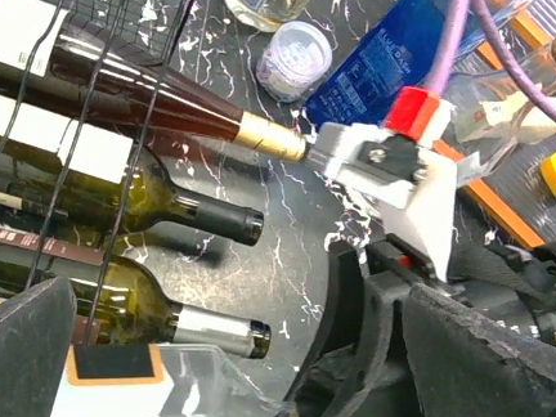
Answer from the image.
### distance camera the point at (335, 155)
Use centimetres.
Approximately 23.5 cm.

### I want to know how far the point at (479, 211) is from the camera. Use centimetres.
Approximately 62.0 cm.

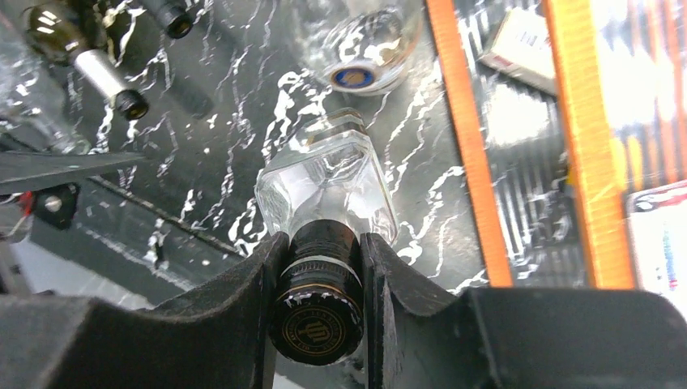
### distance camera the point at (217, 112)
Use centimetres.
Approximately 38.7 cm.

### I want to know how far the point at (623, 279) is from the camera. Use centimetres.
Approximately 19.5 cm.

